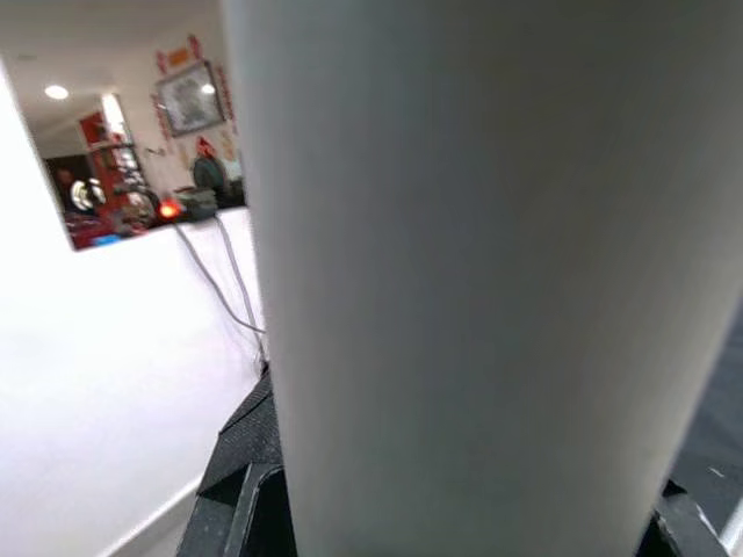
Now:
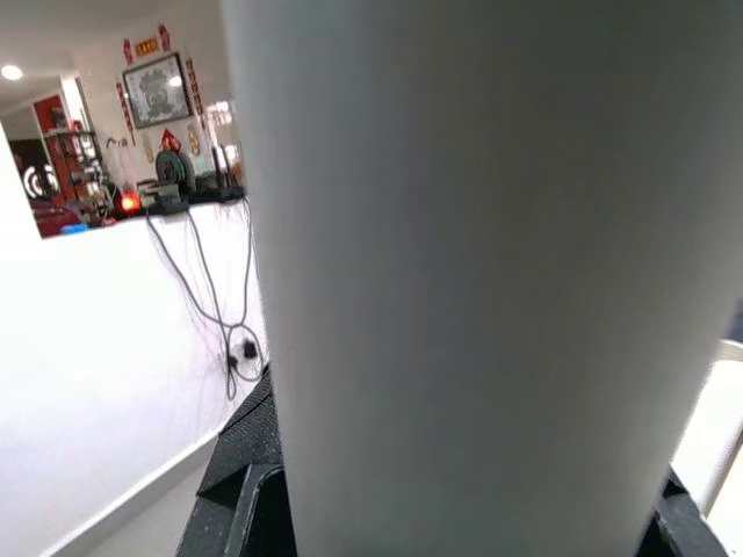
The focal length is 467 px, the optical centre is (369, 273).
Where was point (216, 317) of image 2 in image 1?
[249, 322]
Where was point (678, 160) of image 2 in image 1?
out of view
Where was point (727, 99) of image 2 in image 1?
out of view
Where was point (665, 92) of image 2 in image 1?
out of view
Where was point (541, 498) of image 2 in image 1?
out of view
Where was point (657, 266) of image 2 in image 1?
out of view
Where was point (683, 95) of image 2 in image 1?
out of view
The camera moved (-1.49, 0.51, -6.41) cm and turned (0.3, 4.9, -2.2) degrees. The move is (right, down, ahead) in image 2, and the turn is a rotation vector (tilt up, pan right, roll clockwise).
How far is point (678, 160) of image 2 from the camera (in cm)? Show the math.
Match in image 1: out of view, so can't triangulate
Estimated depth: about 4.0 cm
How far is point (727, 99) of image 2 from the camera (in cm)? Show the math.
Match in image 1: out of view, so can't triangulate
Estimated depth: about 4.0 cm
